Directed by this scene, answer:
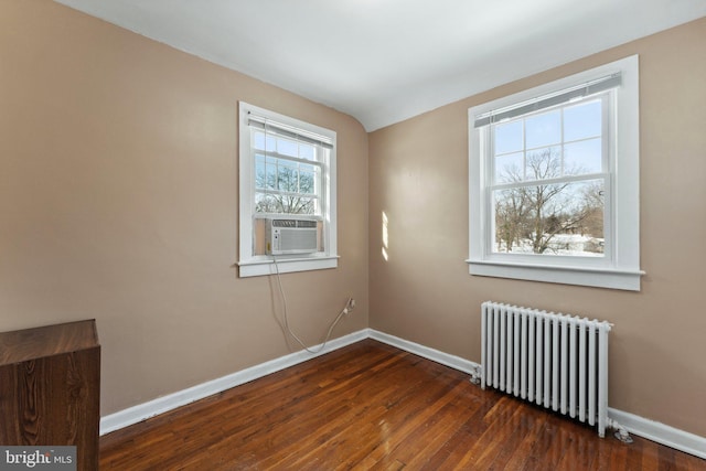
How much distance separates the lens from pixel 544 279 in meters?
2.16

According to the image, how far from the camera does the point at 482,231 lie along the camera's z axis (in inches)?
99.1

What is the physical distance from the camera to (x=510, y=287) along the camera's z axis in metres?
2.35

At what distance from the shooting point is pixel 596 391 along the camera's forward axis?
186 centimetres

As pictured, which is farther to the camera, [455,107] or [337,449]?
[455,107]

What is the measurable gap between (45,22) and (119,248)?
1281 mm

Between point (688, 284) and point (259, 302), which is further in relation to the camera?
point (259, 302)

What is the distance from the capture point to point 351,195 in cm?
327

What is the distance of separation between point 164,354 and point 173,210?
98 cm

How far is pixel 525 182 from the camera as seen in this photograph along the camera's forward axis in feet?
7.58

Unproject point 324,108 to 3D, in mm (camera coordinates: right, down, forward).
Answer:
(-280, -1261, 3004)

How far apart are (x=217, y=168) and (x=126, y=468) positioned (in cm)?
185

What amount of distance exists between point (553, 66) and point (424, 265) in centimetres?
183

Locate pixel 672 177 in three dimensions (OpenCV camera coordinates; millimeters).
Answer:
(1815, -332, 1718)

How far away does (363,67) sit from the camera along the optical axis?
240 centimetres

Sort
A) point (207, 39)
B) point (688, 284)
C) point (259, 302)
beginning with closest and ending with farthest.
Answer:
point (688, 284)
point (207, 39)
point (259, 302)

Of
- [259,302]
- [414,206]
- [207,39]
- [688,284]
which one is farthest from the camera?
[414,206]

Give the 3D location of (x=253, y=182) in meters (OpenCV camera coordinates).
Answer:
(-0.82, -0.43, 2.47)

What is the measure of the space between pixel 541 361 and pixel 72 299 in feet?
9.57

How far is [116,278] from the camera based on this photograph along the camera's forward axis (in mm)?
1861

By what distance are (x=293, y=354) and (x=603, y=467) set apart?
2.18 metres

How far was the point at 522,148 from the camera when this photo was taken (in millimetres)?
2338
